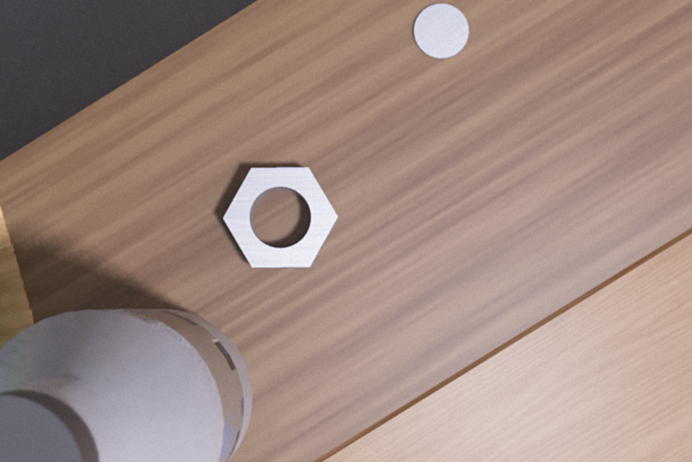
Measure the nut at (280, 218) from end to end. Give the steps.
Physical span: about 3.7 cm
Opposite edges: (251, 169), (310, 267)
Span in pixels = sqrt((310 - 251)^2 + (267 - 169)^2) = 114 px
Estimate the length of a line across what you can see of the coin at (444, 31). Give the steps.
Physical span: about 1.8 cm
Opposite edges: (414, 31), (468, 31)
Span in pixels = 468 - 414 = 54 px
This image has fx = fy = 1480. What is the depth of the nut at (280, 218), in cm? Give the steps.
Distance = focal length * physical span / span in pixels = 1480 * 3.7 / 114 = 48.0 cm
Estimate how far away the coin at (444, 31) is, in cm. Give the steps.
Distance = focal length * physical span / span in pixels = 1480 * 1.8 / 54 = 49.3 cm
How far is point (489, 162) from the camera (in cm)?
49.9
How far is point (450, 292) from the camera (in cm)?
49.6
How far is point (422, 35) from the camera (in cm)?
49.9
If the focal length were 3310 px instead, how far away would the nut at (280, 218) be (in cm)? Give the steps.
Distance = focal length * physical span / span in pixels = 3310 * 3.7 / 114 = 107.4 cm
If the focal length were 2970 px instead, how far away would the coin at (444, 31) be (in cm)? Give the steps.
Distance = focal length * physical span / span in pixels = 2970 * 1.8 / 54 = 99.0 cm
